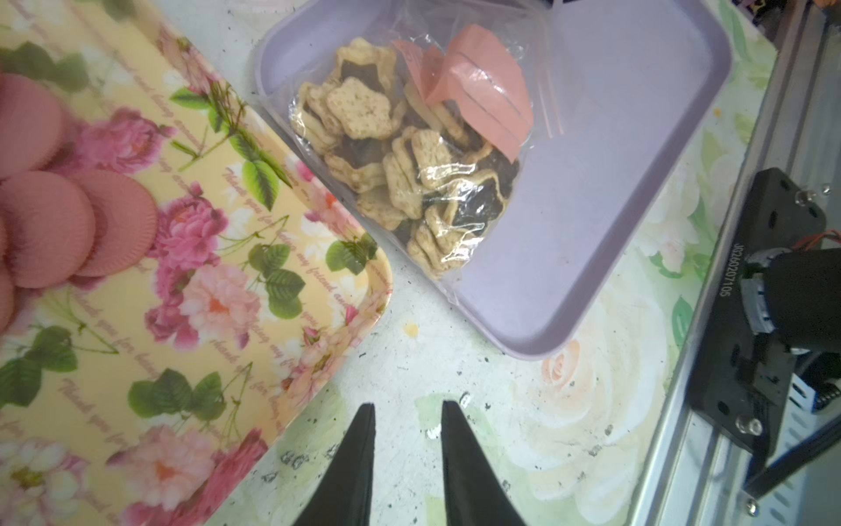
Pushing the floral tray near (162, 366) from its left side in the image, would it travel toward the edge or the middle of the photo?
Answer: the middle
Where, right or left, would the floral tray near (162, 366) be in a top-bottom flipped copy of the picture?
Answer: left
